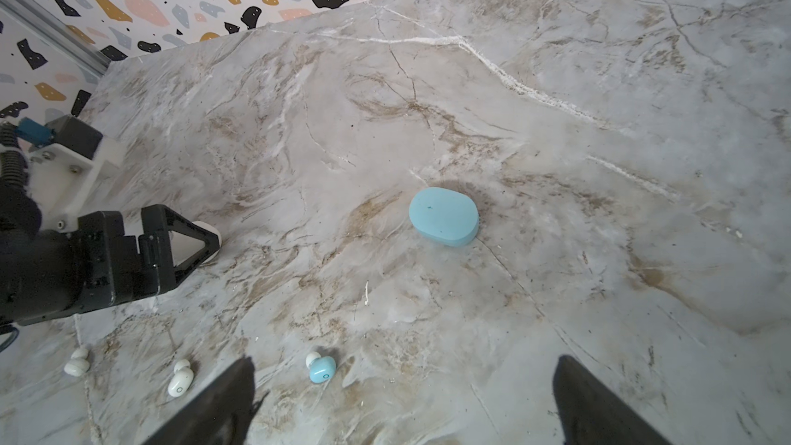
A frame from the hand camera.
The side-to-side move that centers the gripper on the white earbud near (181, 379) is 0.20m left.
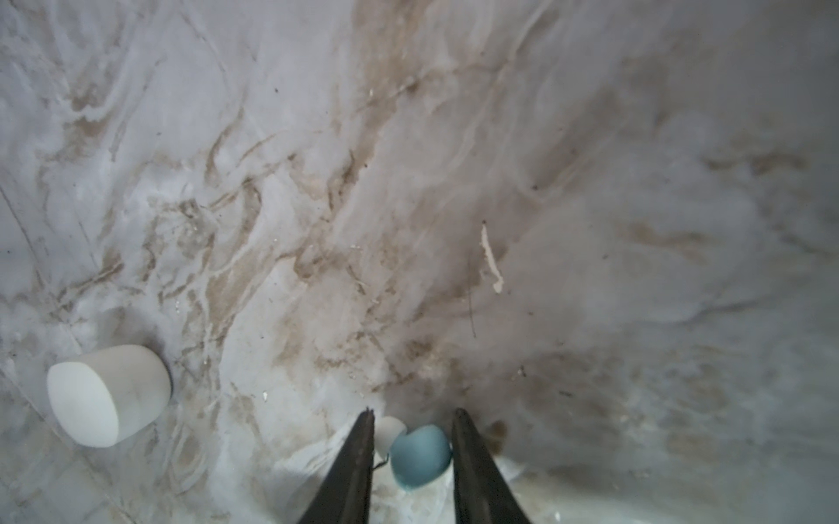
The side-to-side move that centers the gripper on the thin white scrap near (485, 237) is 0.02m right.
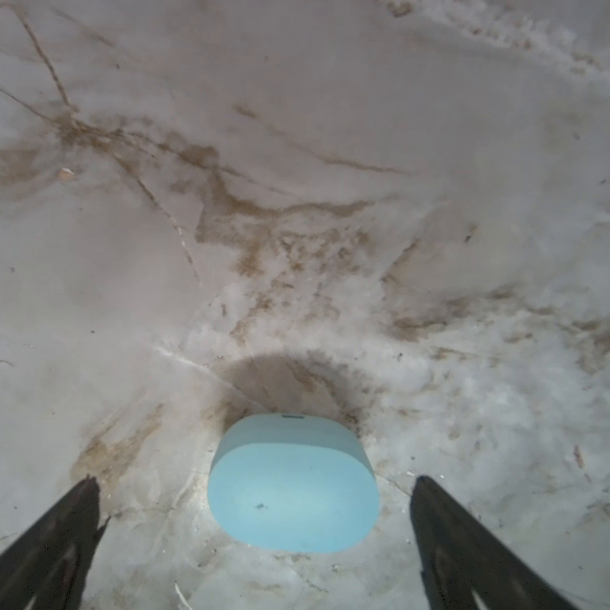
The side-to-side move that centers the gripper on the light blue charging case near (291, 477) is 0.01m right.
